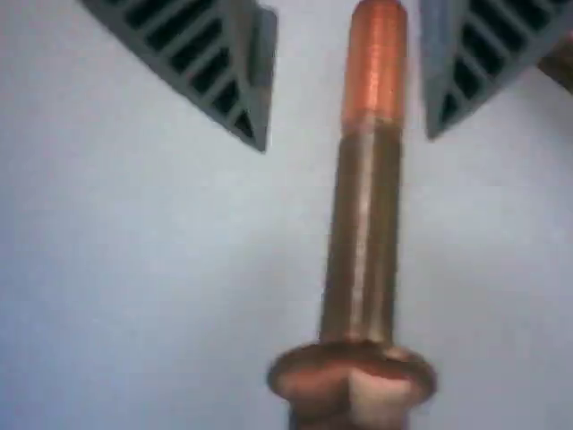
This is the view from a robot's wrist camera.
<question>Compare the depth of the point at (283, 327) and the point at (257, 153). Which is farther?
A: the point at (283, 327)
B: the point at (257, 153)</question>
<answer>A</answer>
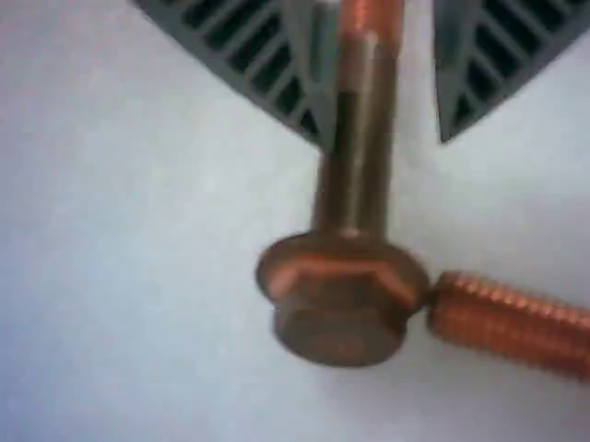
<question>Compare the depth of the point at (564, 285) and the point at (414, 27). Which is farther?
A: the point at (414, 27)
B: the point at (564, 285)</question>
<answer>B</answer>
